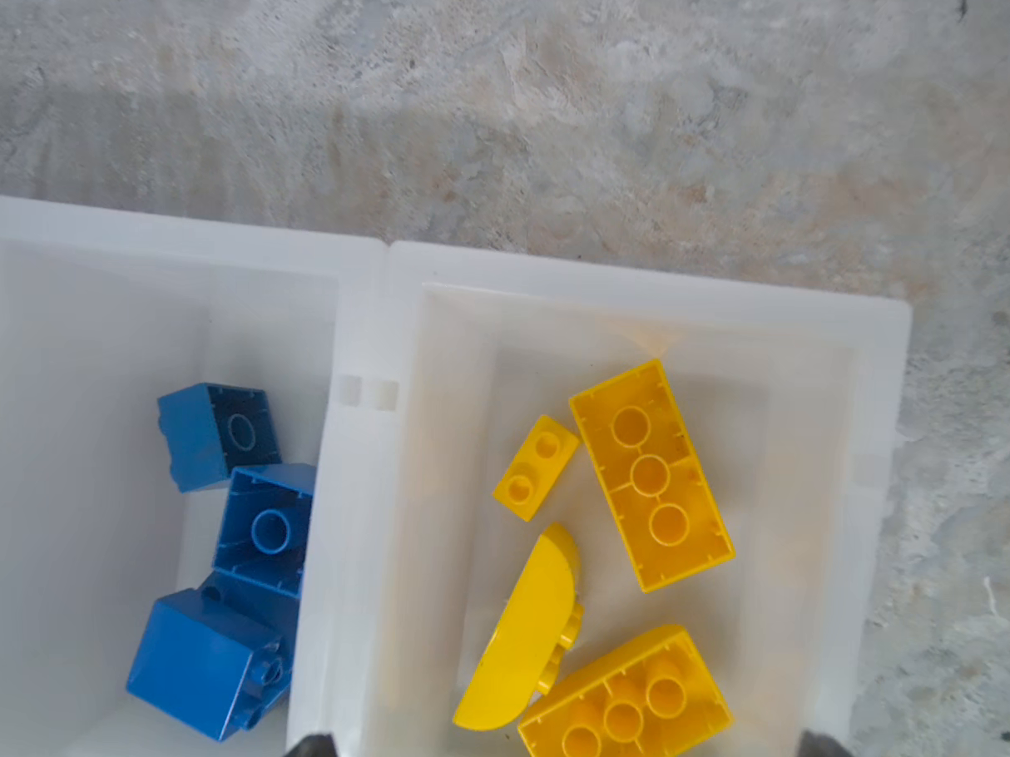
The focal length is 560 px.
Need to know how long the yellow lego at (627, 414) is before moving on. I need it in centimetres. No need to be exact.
7 cm
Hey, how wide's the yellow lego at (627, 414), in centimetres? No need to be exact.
3 cm
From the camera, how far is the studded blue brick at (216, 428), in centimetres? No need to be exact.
19 cm
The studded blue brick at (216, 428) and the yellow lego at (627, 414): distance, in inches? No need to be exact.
6 in
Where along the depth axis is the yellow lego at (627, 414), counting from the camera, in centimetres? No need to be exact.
18 cm
